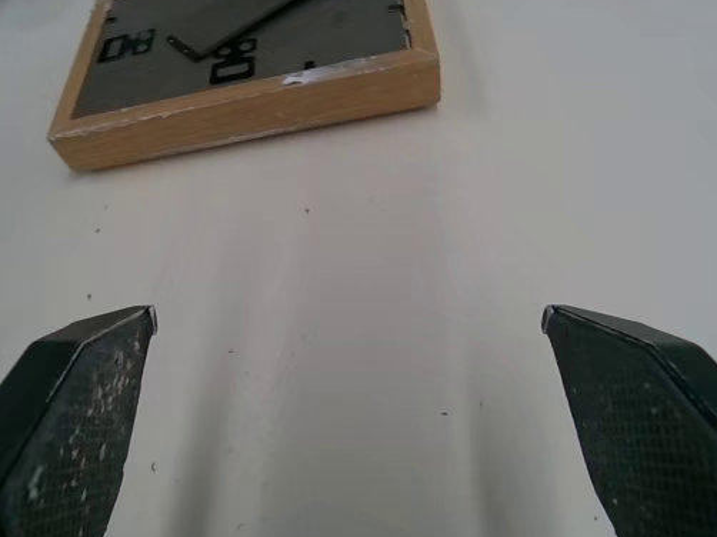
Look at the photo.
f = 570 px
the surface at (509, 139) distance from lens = 7.7 inches
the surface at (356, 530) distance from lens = 5.3 inches
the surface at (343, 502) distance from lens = 5.5 inches
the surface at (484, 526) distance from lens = 5.2 inches
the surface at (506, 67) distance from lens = 8.4 inches
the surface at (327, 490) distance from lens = 5.6 inches
